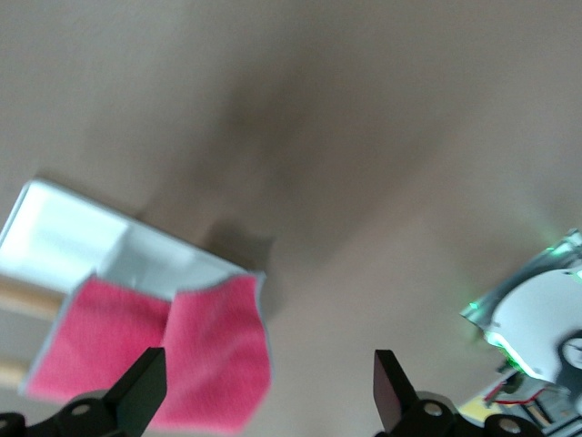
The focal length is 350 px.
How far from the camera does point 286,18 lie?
26.7 cm

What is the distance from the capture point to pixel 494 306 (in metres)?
0.523

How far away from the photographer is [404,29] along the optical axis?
0.288 meters

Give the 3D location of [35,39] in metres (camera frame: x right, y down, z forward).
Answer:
(-0.180, -0.127, 0.244)

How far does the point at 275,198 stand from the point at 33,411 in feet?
1.420

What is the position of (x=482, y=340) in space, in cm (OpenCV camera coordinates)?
(31.3, 19.6, 58.0)

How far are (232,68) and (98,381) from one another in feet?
0.846

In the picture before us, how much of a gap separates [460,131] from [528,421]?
0.312 meters

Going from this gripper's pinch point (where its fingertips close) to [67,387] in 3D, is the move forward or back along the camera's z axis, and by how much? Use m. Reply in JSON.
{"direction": "forward", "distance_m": 0.085}

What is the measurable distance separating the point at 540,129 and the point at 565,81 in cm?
4.8

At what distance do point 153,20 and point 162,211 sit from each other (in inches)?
6.34

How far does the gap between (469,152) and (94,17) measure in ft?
1.160

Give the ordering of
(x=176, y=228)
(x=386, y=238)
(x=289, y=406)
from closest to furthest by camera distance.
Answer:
1. (x=176, y=228)
2. (x=386, y=238)
3. (x=289, y=406)

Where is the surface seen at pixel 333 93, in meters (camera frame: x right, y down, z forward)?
(0.034, -0.112, 0.306)

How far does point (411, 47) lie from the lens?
0.974 feet

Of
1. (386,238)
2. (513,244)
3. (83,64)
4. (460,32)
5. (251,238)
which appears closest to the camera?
(83,64)

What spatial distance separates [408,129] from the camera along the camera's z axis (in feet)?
1.115

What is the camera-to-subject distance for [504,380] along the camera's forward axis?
675 mm

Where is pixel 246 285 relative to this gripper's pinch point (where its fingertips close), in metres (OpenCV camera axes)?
(-0.033, -0.005, 0.160)

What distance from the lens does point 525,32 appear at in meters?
0.308

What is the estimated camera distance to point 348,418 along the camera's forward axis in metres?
0.642

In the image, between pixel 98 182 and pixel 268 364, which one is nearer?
pixel 98 182

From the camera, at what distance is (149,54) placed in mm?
262

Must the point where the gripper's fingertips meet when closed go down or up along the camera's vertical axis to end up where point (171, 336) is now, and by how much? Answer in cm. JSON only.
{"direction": "down", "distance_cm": 2.6}

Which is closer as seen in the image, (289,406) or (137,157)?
(137,157)

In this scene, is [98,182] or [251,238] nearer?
[98,182]

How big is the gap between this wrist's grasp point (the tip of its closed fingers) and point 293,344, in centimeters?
34.1
